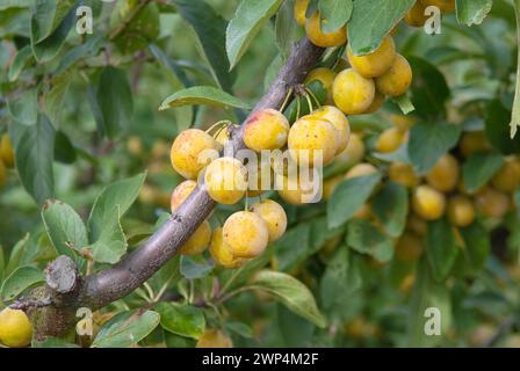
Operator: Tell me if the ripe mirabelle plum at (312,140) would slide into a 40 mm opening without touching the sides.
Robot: Yes
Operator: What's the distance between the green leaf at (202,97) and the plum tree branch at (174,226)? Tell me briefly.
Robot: The distance is about 69 mm.
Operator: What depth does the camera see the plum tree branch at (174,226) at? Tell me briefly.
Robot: It's roughly 680 mm from the lens.
